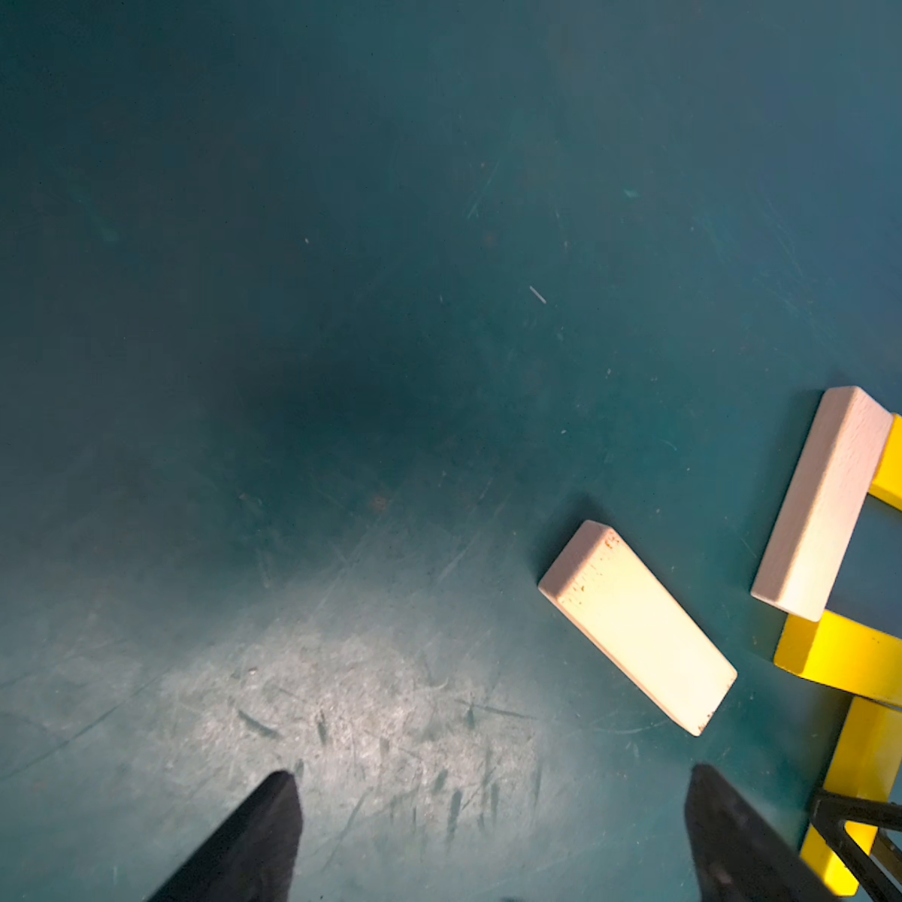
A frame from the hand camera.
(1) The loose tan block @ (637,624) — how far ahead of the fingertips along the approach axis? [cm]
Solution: around 6.7cm
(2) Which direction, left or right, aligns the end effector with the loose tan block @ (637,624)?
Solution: right
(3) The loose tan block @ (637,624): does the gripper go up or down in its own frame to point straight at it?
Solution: down
